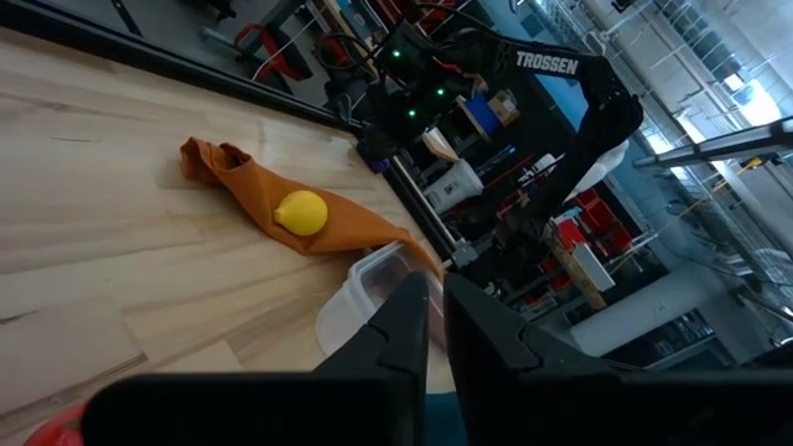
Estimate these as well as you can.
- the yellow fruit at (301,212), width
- My estimate is 1.8 in.
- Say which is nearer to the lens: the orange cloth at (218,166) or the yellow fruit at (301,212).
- It looks like the orange cloth is nearer.
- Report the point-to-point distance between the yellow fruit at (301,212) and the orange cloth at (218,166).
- The distance is about 3.4 in.
